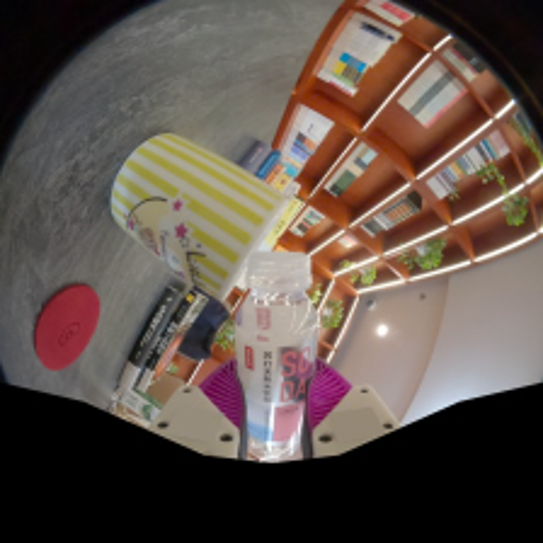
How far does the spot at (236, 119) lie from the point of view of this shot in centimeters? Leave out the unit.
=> 17.0
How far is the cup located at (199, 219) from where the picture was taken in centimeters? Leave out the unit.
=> 9.0
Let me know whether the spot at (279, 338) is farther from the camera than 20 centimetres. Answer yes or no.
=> No.
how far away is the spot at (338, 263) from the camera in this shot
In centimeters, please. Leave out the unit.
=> 272.3
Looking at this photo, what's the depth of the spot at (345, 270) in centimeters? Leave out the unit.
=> 237.6
